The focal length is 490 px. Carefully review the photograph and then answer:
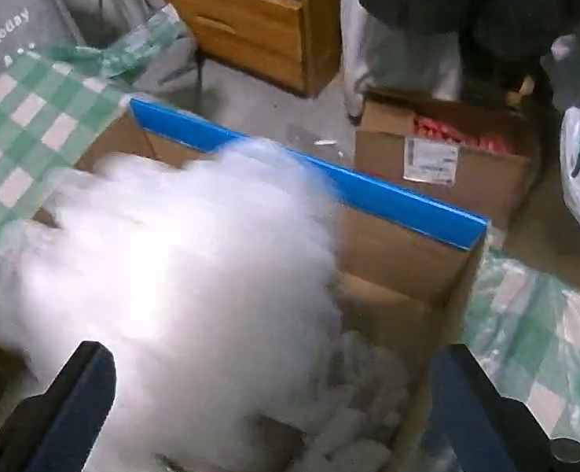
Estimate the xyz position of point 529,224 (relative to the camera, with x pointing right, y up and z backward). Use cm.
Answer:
(33.9, 1.5, -62.8)

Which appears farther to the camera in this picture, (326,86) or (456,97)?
(326,86)

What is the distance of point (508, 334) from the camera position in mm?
286

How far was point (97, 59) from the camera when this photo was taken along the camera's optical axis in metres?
0.518

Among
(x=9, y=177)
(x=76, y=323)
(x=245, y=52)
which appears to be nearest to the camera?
(x=76, y=323)

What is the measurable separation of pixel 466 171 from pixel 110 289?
1.898 feet

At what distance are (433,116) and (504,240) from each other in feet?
0.736

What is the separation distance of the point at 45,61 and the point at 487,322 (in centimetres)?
50.0

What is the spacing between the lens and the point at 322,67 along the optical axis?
0.842m

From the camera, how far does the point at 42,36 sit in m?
0.509

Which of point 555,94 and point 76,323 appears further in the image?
point 555,94

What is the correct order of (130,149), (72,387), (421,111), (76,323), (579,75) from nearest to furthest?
(72,387)
(76,323)
(130,149)
(579,75)
(421,111)

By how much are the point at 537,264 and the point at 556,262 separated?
0.041 m

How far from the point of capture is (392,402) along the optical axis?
0.814 feet

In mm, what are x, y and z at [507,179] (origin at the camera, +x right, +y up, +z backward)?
(307, 78, -633)

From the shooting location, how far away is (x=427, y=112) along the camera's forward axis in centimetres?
69.4

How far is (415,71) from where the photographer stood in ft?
2.341

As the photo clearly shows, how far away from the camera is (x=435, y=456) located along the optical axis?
0.258 meters

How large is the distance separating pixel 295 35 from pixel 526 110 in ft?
1.302

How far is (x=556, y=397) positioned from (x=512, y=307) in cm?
6.8

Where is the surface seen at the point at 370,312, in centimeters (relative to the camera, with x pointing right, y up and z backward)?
(5.3, -5.0, -31.3)

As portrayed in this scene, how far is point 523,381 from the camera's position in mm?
268

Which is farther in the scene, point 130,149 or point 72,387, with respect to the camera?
point 130,149
